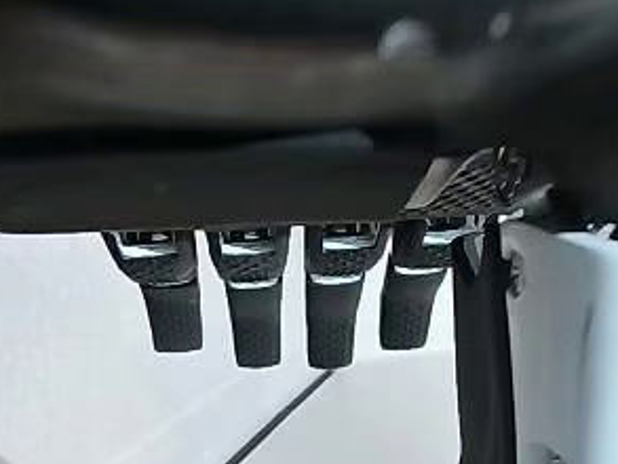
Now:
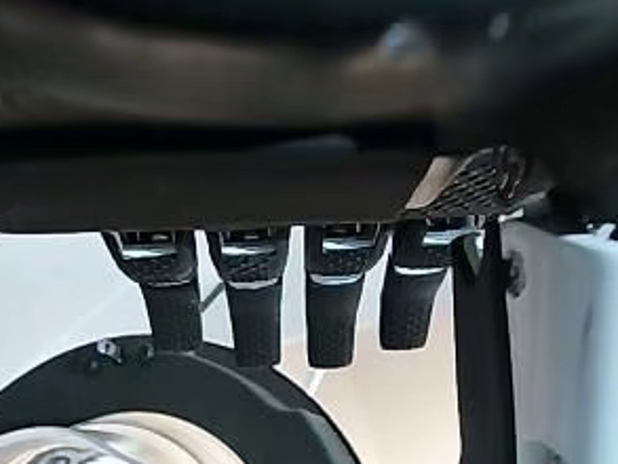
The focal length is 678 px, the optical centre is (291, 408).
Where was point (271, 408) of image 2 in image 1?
out of view
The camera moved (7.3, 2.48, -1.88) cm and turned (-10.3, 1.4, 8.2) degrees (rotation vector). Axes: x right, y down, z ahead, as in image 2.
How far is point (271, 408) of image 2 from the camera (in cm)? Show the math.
Match in image 1: out of view, so can't triangulate
Depth by eye ≈ 42.3 cm
